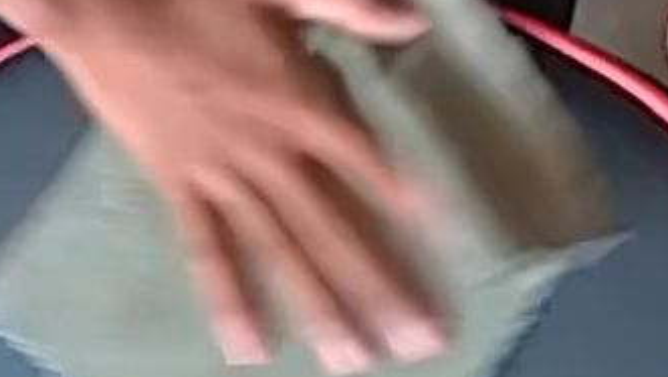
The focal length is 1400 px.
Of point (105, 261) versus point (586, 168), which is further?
point (105, 261)

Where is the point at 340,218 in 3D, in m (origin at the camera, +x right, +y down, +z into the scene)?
(0.002, 0.012, 0.541)

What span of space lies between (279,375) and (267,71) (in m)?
0.120

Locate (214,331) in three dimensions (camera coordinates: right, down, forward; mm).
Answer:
(-48, 57, 556)

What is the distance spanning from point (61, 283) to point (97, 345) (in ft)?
0.102

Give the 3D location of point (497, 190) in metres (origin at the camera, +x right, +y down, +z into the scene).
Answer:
(0.061, 0.001, 0.529)

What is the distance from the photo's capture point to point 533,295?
51.6 cm

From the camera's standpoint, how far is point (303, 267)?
1.794 ft

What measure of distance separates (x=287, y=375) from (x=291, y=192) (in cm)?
7.2

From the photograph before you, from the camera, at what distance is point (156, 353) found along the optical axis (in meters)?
0.564

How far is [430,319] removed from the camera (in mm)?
528

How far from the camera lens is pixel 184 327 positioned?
0.561 metres

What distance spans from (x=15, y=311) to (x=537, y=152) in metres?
0.228

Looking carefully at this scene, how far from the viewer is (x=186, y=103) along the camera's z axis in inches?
21.56

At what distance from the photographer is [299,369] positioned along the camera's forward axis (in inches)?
21.49

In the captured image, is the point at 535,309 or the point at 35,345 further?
the point at 35,345

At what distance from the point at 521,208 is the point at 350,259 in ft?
0.222

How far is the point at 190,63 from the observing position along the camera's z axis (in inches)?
21.46

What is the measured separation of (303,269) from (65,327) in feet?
0.354

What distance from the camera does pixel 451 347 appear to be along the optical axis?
20.68 inches
